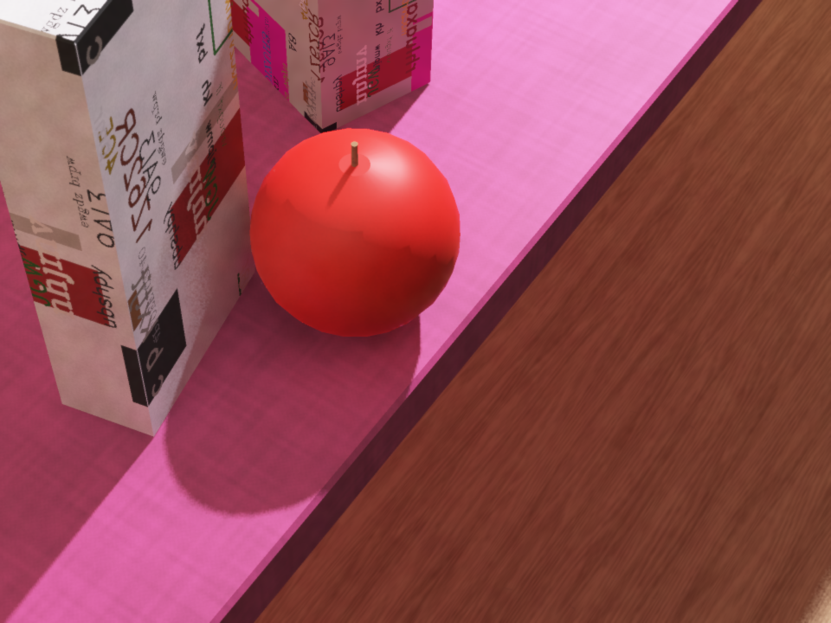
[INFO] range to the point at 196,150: 0.499 m
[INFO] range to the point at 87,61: 0.407 m
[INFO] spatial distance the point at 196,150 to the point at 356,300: 0.078 m
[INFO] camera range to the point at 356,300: 0.530 m
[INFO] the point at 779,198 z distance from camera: 1.728 m
